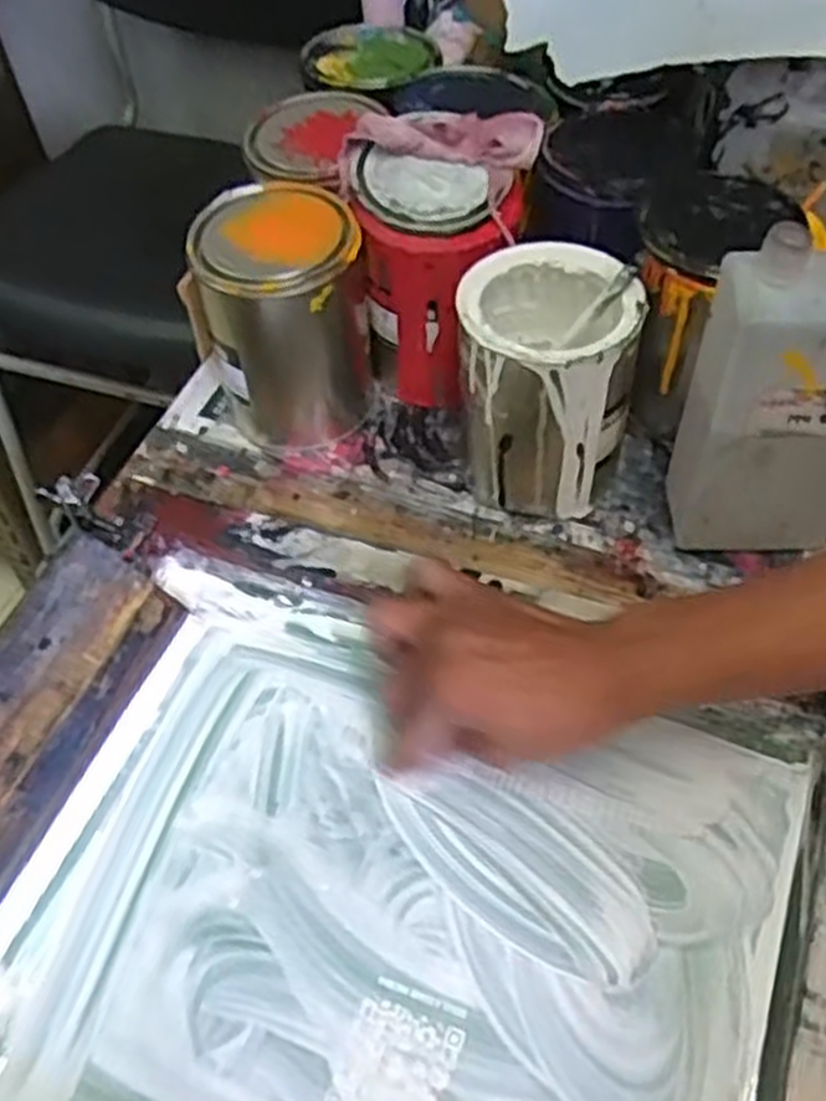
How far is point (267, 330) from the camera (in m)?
0.626
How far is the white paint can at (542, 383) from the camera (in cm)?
63.0
